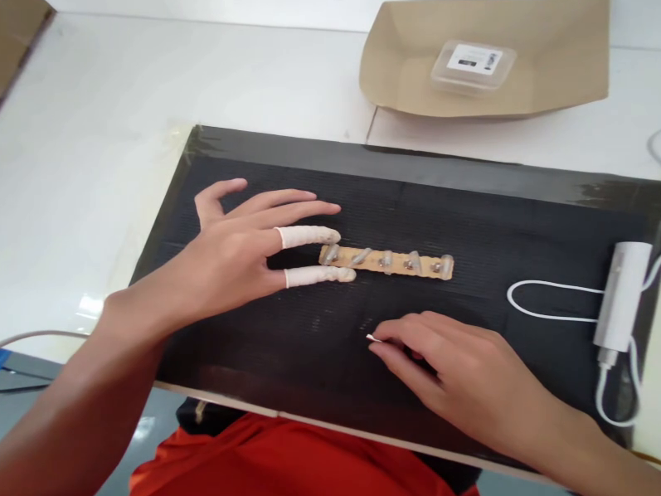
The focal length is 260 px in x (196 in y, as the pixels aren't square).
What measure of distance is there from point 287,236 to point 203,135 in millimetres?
203

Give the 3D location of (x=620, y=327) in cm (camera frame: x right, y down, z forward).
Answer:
(21.8, 7.9, 18.5)

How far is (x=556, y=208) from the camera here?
0.716ft

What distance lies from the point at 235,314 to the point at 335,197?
0.561ft

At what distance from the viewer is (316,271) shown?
19.5cm

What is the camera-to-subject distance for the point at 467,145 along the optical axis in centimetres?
23.7

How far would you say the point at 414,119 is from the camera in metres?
0.245

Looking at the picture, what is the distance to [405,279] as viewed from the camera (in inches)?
8.78

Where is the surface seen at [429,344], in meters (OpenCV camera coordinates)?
(0.061, 0.079, 0.155)

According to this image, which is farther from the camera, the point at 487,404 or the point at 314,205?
the point at 314,205

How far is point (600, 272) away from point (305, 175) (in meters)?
0.279

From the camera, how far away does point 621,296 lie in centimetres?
18.8

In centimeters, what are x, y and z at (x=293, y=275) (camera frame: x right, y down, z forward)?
(-2.7, 2.8, 19.2)

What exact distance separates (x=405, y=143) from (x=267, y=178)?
0.455ft

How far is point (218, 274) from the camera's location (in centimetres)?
15.5

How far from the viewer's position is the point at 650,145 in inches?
8.44

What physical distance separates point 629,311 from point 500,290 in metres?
0.087

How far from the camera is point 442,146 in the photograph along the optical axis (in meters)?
0.240

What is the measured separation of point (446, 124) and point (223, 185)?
21.3 cm
